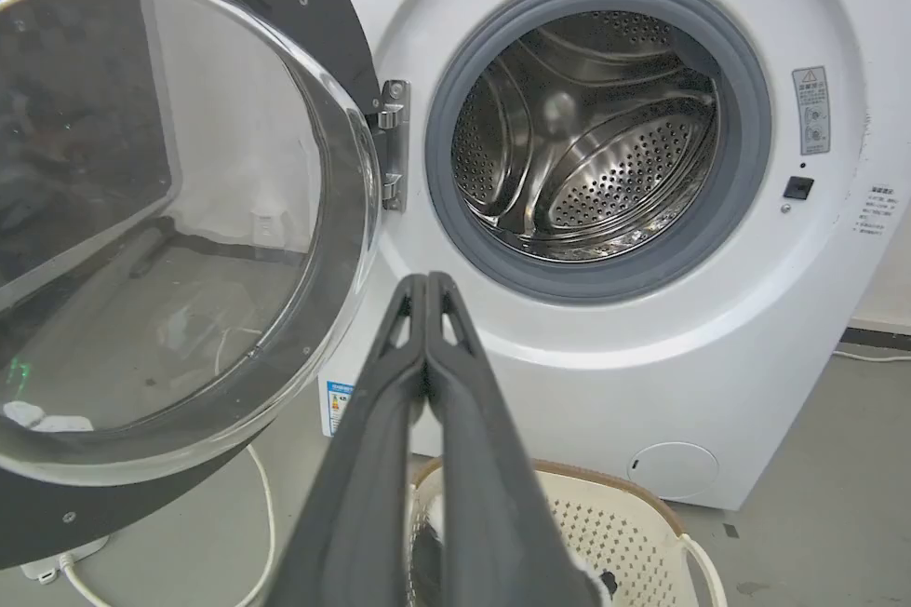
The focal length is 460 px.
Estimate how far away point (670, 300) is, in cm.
51.1
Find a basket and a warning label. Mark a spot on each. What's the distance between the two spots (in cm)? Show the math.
Basket: at (622, 529), depth ≈ 51.8 cm
Warning label: at (808, 77), depth ≈ 39.2 cm
Offset in the image plane ≈ 49.0 cm
Depth offset = 51.8 − 39.2 = 12.6 cm
Straight-line distance = √(offset in the image plane² + depth offset²) = √(49.0² + 12.6²) = 50.6 cm
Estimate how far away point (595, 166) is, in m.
0.815
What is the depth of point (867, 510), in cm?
65.4
